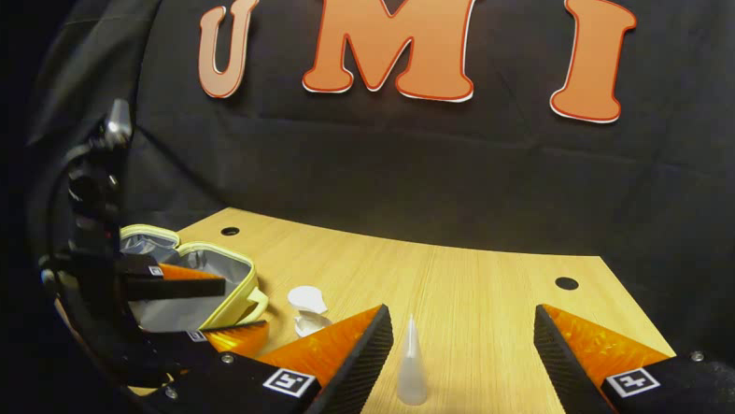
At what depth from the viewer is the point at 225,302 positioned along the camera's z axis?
38.9 centimetres

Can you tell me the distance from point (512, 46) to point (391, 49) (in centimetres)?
23.2

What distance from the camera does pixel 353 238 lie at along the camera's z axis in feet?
2.44

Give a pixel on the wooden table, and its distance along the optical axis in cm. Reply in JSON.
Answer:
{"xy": [475, 302], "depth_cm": 49.4}

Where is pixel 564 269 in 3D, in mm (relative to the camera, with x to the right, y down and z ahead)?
(425, 173, 550)

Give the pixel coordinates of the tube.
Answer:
(412, 363)

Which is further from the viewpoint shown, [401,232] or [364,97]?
[401,232]

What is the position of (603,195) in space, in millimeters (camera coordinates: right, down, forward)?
(501, -17, 498)

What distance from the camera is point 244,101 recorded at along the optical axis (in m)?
0.67

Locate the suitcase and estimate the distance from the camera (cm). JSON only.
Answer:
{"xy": [229, 307], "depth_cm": 39.2}

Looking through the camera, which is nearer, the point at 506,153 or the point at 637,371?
the point at 637,371

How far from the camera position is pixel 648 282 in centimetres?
53.5

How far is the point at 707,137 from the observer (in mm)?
324

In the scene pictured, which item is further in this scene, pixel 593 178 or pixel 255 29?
pixel 255 29

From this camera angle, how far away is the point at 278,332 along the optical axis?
0.44 m

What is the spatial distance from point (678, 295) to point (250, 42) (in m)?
1.34

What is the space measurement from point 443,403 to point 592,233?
0.55 metres

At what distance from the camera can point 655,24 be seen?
27.9 cm

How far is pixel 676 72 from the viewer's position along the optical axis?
30.5 centimetres

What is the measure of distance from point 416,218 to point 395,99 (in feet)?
0.98
